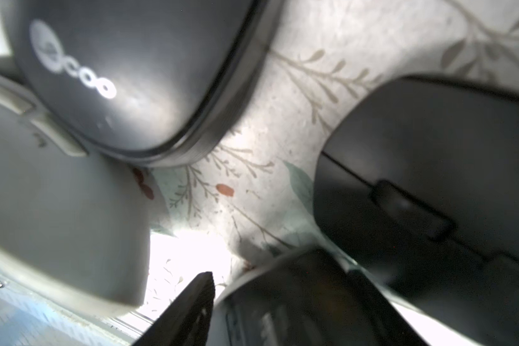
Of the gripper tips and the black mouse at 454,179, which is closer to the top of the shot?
the black mouse at 454,179
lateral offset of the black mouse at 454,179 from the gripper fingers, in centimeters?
3.6 to the right
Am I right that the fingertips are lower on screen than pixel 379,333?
no
